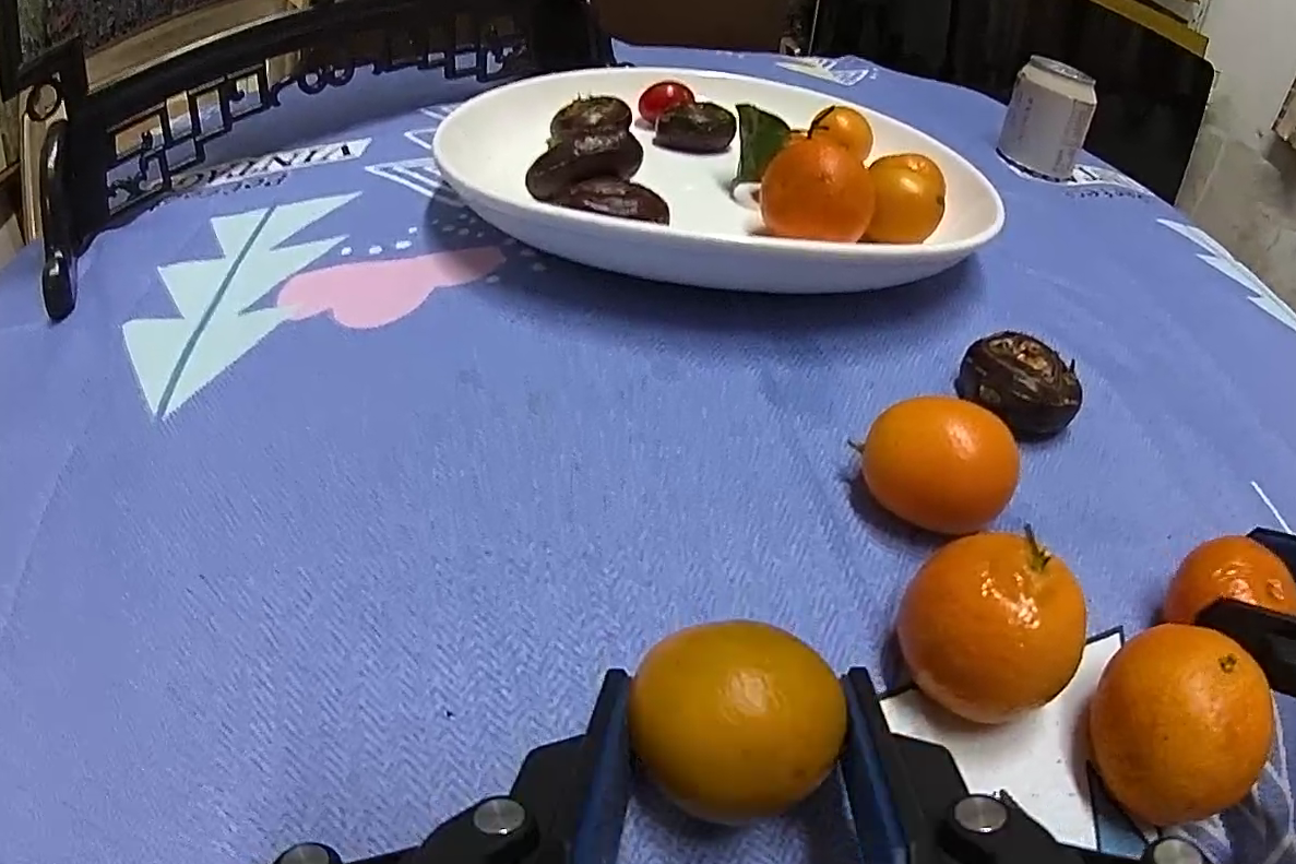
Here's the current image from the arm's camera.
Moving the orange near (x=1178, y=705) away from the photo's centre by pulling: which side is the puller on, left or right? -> right
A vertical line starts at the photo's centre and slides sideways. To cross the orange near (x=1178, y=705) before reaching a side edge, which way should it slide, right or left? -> right
